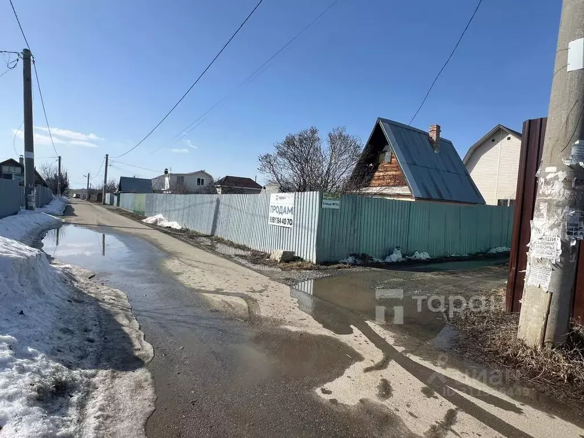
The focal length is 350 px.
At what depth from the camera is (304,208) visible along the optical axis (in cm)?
1027

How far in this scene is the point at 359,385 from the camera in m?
3.40

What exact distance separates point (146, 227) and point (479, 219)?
1767cm

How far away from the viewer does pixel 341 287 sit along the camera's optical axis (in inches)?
296

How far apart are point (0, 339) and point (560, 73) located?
247 inches

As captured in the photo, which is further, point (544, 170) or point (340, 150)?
point (340, 150)

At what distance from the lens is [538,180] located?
3928 mm

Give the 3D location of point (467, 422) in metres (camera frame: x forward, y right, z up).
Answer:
(2.84, 1.45, -1.68)

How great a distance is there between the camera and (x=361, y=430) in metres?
2.71

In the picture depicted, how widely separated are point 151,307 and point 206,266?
375 cm

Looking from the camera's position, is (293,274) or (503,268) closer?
(293,274)

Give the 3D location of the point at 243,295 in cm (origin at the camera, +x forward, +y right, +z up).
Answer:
(650, -91, -144)

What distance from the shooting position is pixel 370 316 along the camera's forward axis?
5.67m

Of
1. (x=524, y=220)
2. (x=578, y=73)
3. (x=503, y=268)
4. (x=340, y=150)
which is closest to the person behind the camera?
(x=578, y=73)

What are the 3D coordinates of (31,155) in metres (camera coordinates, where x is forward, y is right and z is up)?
(18.47, -13.93, 3.40)

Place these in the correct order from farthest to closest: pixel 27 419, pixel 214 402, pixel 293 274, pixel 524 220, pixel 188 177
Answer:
1. pixel 188 177
2. pixel 293 274
3. pixel 524 220
4. pixel 214 402
5. pixel 27 419

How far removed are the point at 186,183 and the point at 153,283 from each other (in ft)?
211

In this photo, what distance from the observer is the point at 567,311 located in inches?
146

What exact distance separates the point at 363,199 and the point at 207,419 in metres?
8.62

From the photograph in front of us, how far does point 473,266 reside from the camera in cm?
1124

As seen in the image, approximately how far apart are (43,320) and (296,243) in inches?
280

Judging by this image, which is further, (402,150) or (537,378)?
(402,150)

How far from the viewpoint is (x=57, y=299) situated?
5000 mm
